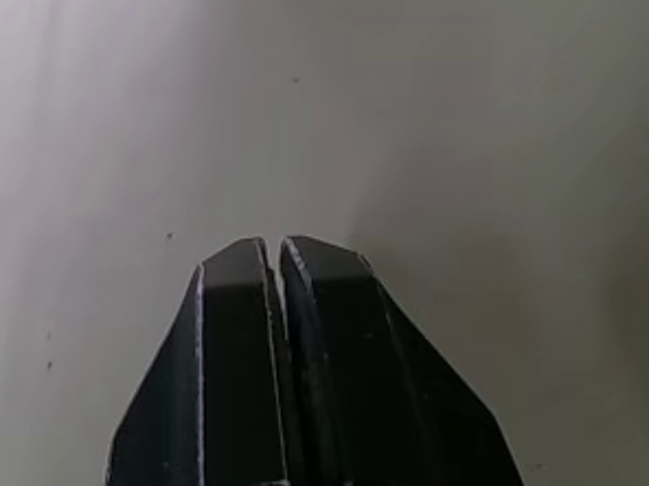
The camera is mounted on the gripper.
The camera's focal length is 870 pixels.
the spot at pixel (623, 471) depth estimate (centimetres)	9.7
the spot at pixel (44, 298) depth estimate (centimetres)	16.7
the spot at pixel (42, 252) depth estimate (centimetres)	17.3
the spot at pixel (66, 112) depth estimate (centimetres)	18.8
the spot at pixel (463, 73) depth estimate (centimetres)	12.6
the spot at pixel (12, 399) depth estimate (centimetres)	16.2
